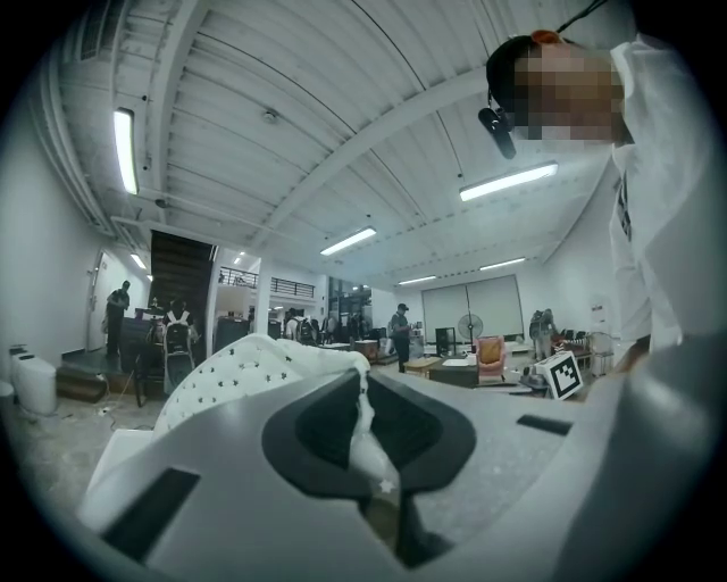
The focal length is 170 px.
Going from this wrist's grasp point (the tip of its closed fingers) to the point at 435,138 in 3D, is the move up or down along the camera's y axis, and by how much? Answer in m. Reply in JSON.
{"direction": "up", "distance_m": 1.521}

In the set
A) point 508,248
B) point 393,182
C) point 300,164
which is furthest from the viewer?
point 508,248

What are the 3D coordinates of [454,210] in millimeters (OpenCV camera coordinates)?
(1483, -1231, 2383)

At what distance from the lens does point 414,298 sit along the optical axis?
213.47 inches

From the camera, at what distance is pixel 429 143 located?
1.350 meters

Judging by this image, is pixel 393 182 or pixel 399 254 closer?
pixel 393 182

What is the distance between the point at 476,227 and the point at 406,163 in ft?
6.829

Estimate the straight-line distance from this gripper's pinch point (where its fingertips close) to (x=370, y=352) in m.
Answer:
5.230

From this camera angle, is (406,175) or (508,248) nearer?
(406,175)

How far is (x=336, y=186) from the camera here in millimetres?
1969

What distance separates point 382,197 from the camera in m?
2.165

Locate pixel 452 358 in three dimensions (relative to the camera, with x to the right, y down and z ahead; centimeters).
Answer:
(114.3, 87.4, 190.9)

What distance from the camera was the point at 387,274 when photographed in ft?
15.991

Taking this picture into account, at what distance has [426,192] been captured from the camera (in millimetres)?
2055

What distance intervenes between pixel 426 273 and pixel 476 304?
202.2 centimetres

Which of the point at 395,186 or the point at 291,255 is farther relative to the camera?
the point at 291,255

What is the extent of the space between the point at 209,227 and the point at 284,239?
1.425 m

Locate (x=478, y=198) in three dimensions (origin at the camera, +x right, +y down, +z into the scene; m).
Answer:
(1.714, -1.317, 2.046)

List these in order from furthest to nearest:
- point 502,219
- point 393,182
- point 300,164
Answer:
point 502,219, point 393,182, point 300,164

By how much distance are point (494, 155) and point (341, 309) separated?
15.382 feet

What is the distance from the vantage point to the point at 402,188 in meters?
1.992

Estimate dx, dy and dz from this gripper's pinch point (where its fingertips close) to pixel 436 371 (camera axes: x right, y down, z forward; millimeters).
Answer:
(749, 772, 1430)

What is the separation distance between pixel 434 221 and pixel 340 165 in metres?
1.918

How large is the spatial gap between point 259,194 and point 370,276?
332.2 centimetres

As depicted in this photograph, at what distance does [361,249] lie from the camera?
12.319 ft

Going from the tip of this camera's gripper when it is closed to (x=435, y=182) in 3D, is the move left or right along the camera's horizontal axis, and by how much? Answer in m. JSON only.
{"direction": "right", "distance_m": 0.931}

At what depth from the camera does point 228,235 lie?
2.694 metres
